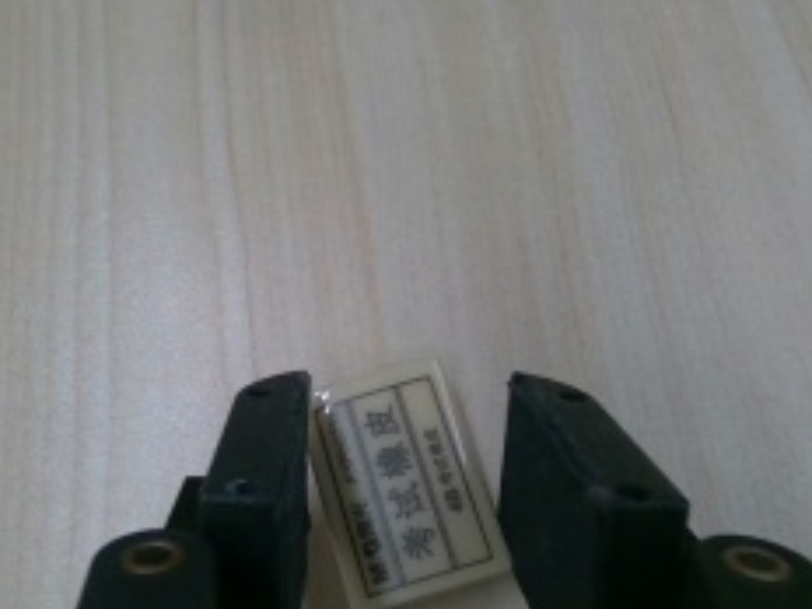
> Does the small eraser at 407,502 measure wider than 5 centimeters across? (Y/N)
N
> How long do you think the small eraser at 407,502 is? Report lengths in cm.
Probably 3.1 centimeters.
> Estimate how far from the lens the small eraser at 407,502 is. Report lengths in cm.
I'd estimate 10.4 centimeters.
